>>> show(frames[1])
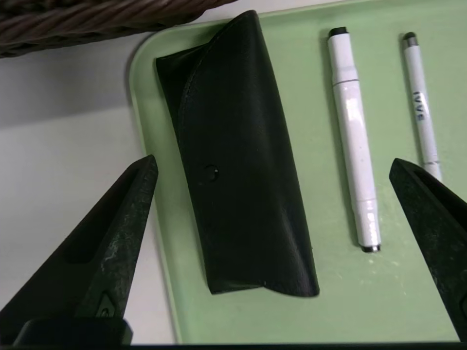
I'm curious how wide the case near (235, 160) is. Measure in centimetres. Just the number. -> 6.5
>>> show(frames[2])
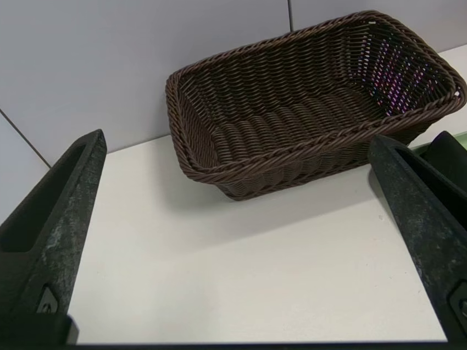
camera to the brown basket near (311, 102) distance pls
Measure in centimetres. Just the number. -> 50.6
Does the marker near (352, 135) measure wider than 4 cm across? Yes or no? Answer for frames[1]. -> no
